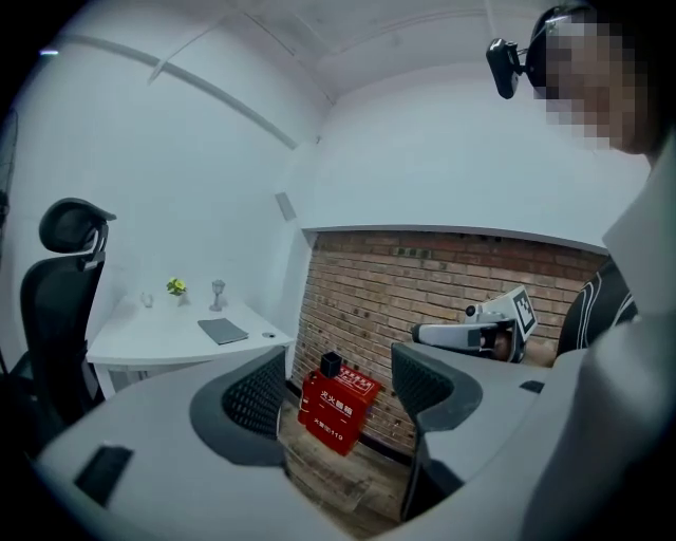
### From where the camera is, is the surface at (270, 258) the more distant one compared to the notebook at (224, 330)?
yes

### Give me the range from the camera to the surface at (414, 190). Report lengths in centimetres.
73.2 centimetres

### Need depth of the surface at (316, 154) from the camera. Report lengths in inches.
48.0 inches

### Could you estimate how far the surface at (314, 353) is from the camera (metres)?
1.114 metres

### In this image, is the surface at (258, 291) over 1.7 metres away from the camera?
no

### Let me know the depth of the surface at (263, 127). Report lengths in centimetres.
92.3 centimetres

